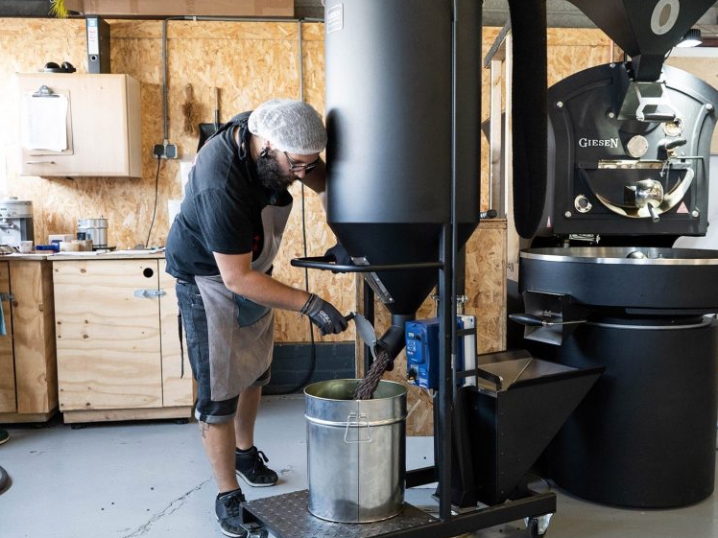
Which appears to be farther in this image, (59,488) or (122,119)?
(122,119)

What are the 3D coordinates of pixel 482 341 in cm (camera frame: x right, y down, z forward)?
(52, 31, 311)

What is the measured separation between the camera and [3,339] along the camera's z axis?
3.69m

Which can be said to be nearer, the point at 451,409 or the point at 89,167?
the point at 451,409

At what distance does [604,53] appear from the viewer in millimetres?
4493

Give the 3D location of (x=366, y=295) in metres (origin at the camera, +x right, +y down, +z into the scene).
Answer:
(0.03, 0.10, 2.66)

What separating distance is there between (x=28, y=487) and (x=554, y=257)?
2.17 metres

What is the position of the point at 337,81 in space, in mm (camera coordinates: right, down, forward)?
(-57, -502, 2026)

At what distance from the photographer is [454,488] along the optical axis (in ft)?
7.47

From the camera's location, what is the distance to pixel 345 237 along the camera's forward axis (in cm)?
207

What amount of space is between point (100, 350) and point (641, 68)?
9.08ft

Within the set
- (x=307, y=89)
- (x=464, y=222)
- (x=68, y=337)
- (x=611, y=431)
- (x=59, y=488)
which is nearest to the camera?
(x=464, y=222)

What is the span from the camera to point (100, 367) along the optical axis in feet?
12.2

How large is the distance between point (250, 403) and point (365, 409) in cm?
81

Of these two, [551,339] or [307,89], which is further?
[307,89]

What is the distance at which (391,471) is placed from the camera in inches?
83.2

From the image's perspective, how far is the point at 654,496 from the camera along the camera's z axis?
8.01 ft

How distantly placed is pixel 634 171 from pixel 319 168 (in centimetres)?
126

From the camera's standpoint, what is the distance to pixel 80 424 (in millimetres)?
3814

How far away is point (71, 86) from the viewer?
162 inches

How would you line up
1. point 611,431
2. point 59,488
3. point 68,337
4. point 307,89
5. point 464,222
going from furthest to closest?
point 307,89, point 68,337, point 59,488, point 611,431, point 464,222

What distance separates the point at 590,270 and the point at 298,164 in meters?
0.98

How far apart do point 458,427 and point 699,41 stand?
125 inches
